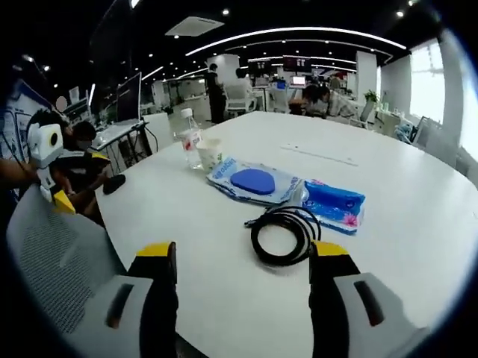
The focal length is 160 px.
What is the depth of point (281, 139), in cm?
63.0
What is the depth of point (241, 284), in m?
0.182
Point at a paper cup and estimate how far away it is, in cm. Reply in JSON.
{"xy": [210, 148], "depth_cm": 39.1}
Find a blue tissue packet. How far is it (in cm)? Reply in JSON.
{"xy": [286, 183], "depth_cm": 35.4}
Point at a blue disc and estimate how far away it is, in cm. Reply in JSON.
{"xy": [255, 180], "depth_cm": 36.8}
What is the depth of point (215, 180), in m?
0.381
